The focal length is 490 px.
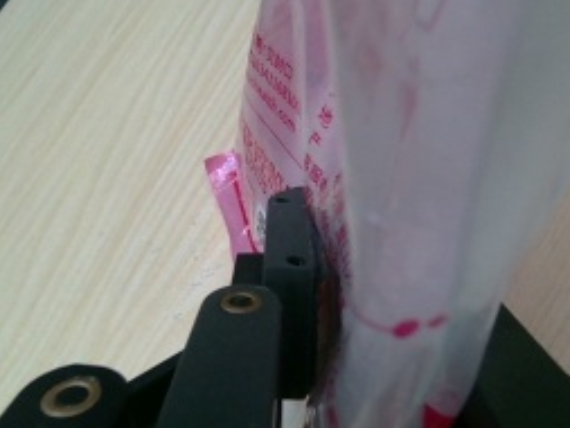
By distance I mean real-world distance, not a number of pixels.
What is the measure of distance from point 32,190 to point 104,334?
111 millimetres

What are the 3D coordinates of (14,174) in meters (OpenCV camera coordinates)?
(-0.153, -0.022, 0.281)

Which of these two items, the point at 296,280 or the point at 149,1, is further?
the point at 149,1

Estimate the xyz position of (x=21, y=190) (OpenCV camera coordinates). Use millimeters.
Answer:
(-144, -13, 271)

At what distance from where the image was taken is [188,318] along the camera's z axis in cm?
18.0

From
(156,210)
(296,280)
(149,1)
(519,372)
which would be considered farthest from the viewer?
(149,1)

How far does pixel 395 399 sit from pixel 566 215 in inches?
3.92

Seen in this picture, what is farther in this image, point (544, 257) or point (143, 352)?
point (143, 352)

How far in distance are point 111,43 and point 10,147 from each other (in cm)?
8.7

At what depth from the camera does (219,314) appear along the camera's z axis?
73 mm

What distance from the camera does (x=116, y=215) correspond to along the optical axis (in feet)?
0.73

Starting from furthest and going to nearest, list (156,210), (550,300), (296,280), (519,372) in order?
(156,210) → (550,300) → (296,280) → (519,372)

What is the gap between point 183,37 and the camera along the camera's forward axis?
257 mm

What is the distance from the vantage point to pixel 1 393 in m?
0.21

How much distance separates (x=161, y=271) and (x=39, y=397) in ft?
0.45

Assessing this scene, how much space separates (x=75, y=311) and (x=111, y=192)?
0.06 metres

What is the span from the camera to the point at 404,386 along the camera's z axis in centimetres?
6.0

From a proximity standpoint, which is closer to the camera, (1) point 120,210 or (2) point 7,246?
(1) point 120,210

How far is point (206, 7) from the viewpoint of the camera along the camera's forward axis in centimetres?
25.9

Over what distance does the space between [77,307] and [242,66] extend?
12.9cm

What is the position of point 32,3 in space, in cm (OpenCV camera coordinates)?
(-18.7, -15.6, 37.0)

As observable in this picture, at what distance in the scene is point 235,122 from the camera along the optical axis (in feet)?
0.69

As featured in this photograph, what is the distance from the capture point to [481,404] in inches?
2.21
